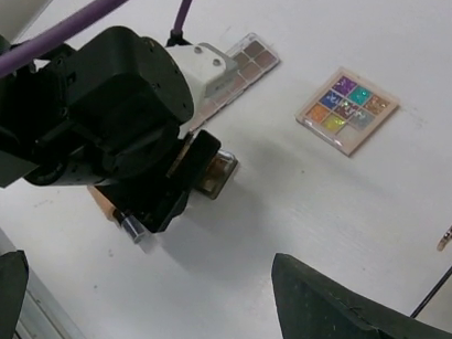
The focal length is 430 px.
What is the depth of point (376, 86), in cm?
42.7
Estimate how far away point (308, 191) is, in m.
0.422
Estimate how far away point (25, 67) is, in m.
0.260
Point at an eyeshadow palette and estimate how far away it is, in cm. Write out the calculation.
Location: (348, 108)
Opposite edges: (321, 136), (373, 84)
Apparent size = √((373 − 321)² + (136 − 84)²) = 74 px
Actual size ≈ 7.3 cm
Distance = focal length × actual size ÷ apparent size = 430 × 7.3 ÷ 74 = 42.4 cm
